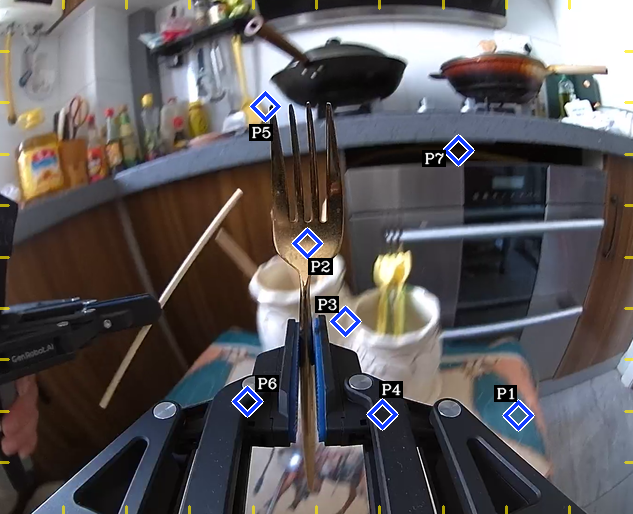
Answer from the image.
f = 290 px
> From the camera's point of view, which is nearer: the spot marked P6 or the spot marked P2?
The spot marked P6.
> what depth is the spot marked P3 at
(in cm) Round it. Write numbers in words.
Twenty-four centimetres.
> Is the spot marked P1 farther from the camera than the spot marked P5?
No.
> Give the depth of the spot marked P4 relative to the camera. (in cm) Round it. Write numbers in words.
Seven centimetres.
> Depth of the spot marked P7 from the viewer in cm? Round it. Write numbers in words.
Forty-four centimetres.
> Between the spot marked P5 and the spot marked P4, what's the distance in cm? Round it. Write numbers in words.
One hundred five centimetres.
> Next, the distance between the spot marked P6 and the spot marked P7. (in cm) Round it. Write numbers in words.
Fifty-one centimetres.
